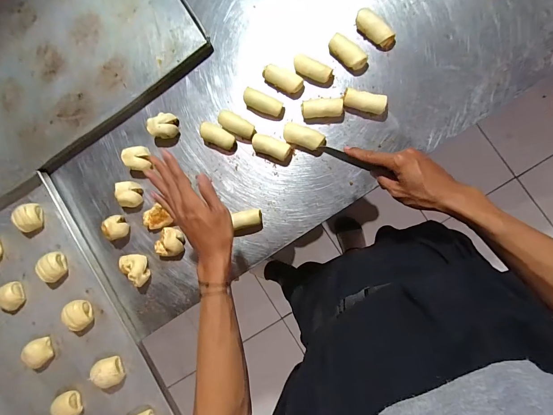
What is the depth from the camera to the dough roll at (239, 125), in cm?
63.9
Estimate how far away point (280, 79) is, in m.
0.61
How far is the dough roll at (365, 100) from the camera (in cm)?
59.1
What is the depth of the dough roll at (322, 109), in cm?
60.6
